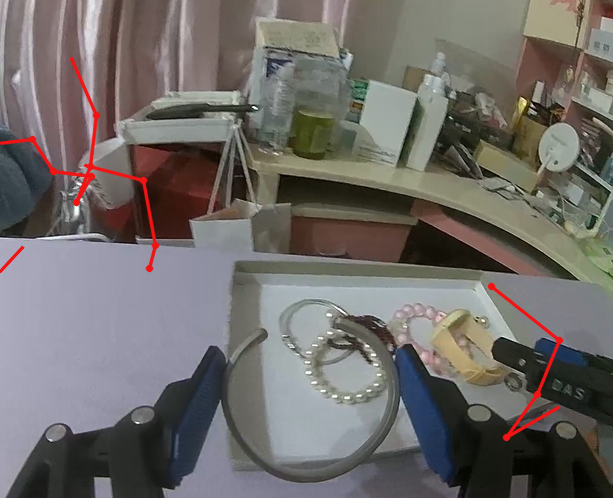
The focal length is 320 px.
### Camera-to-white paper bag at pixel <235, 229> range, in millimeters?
It's roughly 558 millimetres from the lens.

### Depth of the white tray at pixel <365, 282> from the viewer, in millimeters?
The white tray at pixel <365, 282> sits about 331 millimetres away.

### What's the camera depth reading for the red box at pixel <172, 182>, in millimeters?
The camera is 600 millimetres from the red box at pixel <172, 182>.

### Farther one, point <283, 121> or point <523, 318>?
Point <283, 121>.

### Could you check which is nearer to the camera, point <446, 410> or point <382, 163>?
The nearer one is point <446, 410>.

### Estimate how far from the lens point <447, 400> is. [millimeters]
Roughly 75 millimetres.

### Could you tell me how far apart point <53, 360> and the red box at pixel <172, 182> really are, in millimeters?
Around 466 millimetres, point to point.

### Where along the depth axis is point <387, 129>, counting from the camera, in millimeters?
About 671 millimetres from the camera.

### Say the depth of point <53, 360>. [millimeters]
Looks like 196 millimetres.

